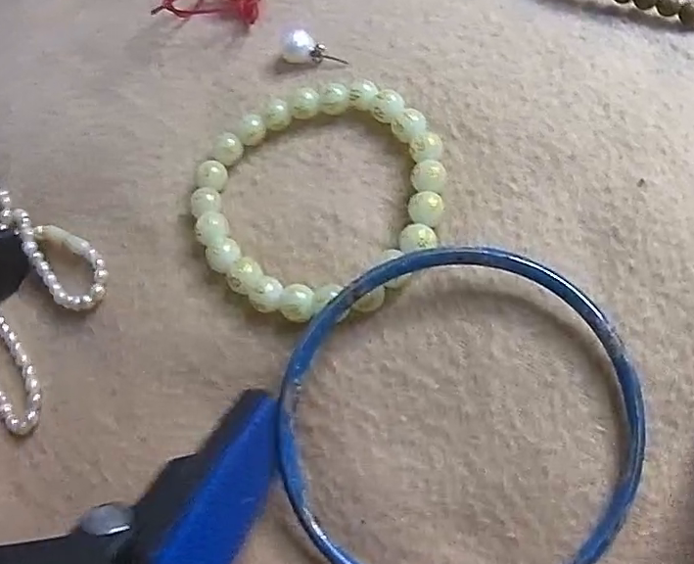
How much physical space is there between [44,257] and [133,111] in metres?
0.049

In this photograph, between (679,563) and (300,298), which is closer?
(679,563)

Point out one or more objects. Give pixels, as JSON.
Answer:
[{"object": "blue bangle", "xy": [464, 430]}, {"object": "pale green bead bracelet", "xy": [317, 200]}]

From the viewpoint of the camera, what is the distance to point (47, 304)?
14.9 centimetres

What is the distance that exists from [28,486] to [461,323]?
0.384 ft

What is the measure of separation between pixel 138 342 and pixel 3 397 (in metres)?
0.049

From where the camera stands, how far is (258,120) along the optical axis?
0.483 ft

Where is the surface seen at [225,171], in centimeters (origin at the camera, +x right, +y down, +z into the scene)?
(-3.1, -2.6, 14.6)

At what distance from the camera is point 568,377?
0.364 feet

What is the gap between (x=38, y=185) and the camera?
16.5cm

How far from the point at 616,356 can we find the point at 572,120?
0.057 m

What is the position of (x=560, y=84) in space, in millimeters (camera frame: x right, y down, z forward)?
(51, -48, 134)

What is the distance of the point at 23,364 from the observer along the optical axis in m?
0.145

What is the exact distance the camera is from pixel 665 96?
0.126 meters

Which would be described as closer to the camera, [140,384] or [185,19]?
[140,384]

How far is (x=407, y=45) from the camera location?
0.149 meters

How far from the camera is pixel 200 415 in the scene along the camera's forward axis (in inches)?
5.02

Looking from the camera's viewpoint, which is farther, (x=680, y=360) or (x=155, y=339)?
(x=155, y=339)
